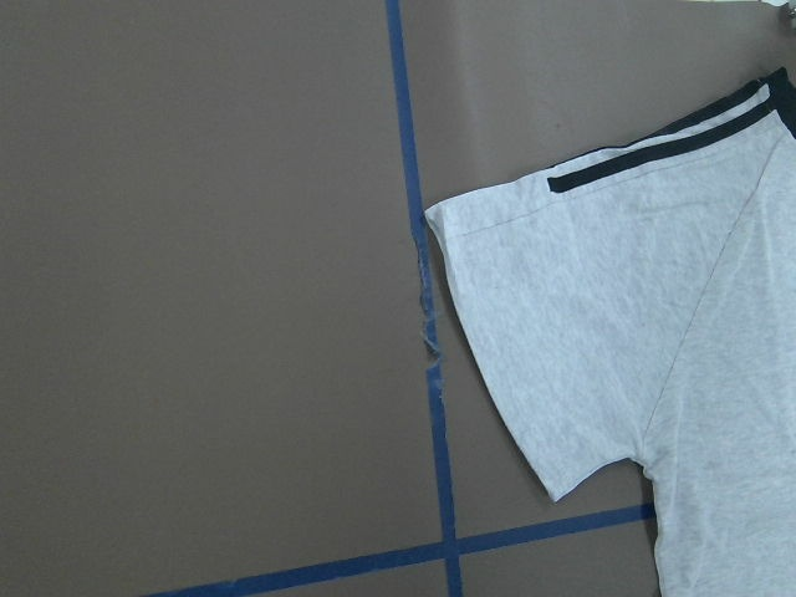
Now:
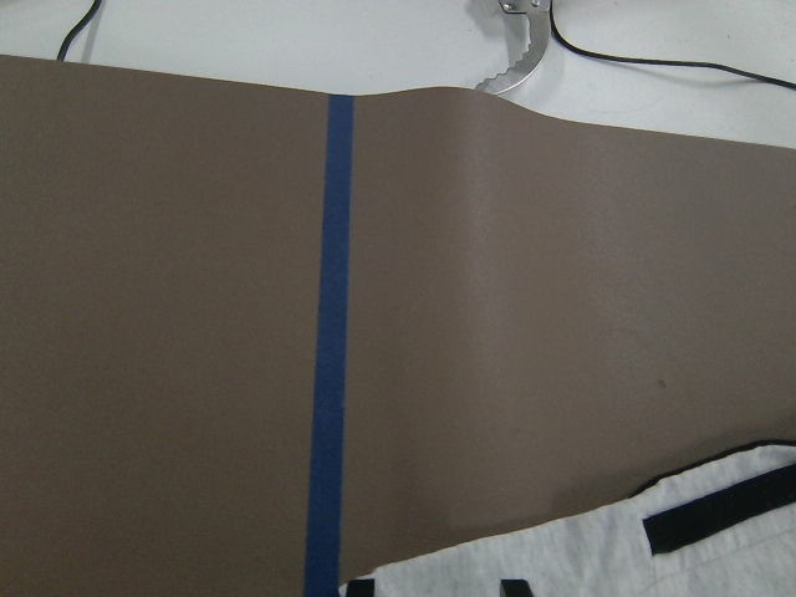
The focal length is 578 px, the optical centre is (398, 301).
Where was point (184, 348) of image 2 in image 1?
[335, 121]
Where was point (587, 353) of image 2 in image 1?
[521, 114]
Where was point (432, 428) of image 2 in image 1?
[452, 151]
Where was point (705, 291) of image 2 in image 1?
[580, 80]
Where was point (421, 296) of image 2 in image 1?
[440, 90]
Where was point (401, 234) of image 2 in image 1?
[426, 59]
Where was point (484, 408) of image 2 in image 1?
[475, 142]
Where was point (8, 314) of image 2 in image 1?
[252, 109]
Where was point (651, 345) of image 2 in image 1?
[552, 109]
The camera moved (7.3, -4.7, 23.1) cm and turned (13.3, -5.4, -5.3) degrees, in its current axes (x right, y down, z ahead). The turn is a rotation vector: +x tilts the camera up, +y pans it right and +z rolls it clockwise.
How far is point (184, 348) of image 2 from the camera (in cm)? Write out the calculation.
Same point in image 1: (335, 121)
Lens distortion: small
Corrected for the turn = (335, 121) rotated by (-13.3, 5.4, 5.3) degrees = (401, 259)
Shift in x = 401 − 184 = 217 px
Pixels from centre = 401 − 398 = 3 px
Depth = (focal length × move right − pixels from centre × move ahead) / shift = (578 × 7.3 − 3 × 23.1) / 217 = (4219.4 − 69.3) / 217 = 4150.1 / 217 = 19.1 cm
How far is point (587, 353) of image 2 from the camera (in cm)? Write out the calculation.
Same point in image 1: (521, 114)
Lens distortion: small
Corrected for the turn = (521, 114) rotated by (-13.3, 5.4, 5.3) degrees = (583, 265)
Shift in y = 265 − 353 = -88 px
Pixels from centre = 265 − 301 = -36 px
Depth = (focal length × move down − pixels from centre × move ahead) / shift = (578 × (-4.7) − (-36) × 23.1) / (-88) = (-2716.6 − (-831.6)) / (-88) = -1885 / (-88) = 21.4 cm
